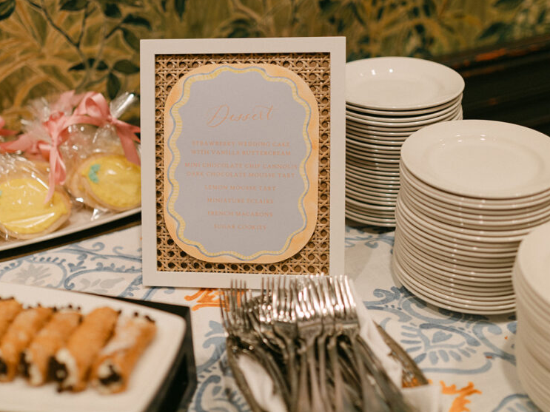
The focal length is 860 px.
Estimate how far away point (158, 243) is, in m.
0.899
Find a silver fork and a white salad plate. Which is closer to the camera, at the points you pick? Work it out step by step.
Silver fork: at (254, 336), depth ~ 78.9 cm
White salad plate: at (485, 160), depth ~ 86.9 cm
Compare the depths: 78.9 < 86.9
Closer: silver fork
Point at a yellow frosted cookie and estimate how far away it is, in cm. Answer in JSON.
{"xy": [27, 206], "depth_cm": 97.5}
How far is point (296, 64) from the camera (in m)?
0.873
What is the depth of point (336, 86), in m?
0.866
